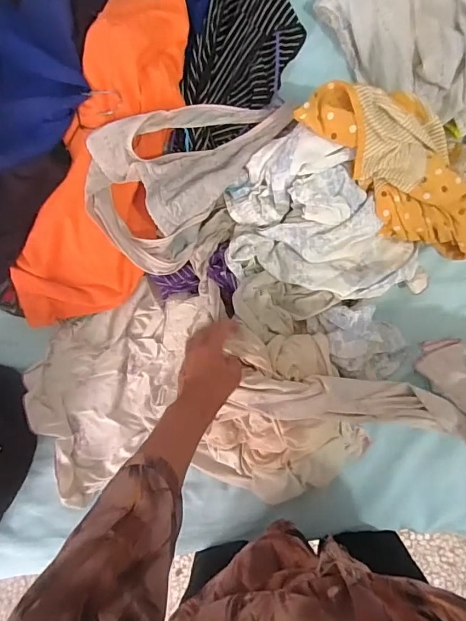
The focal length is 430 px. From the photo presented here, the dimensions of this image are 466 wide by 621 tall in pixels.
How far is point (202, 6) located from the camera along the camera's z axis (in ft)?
2.044

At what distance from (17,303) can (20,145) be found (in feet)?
0.815

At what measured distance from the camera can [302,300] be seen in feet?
2.149

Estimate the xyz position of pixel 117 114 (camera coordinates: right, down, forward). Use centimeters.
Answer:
(-16.8, -28.4, 62.1)

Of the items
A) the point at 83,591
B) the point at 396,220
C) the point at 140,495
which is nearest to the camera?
the point at 83,591

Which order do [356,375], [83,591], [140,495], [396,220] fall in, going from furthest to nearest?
[356,375] > [396,220] > [140,495] > [83,591]

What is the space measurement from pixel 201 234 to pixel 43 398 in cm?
37.4

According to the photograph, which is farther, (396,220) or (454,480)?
(454,480)

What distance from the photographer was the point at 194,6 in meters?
0.622

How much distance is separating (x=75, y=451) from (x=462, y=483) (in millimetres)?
617

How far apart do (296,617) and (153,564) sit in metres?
0.139

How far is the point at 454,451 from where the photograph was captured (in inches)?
26.43

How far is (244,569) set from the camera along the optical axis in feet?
1.548

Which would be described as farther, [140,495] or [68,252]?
[68,252]

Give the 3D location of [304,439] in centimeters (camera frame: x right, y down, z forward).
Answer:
(10.1, 18.3, 61.7)

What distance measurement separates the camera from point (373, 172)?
57.1cm

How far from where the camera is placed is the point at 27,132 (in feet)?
2.088

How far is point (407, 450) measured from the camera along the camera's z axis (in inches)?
26.89

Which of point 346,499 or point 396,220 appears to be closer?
point 396,220

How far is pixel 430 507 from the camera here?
686 mm

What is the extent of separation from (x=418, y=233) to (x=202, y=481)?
51.3cm

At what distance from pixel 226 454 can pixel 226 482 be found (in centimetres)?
4.6

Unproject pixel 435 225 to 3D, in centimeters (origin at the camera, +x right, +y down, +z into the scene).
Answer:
(28.1, -11.8, 60.0)
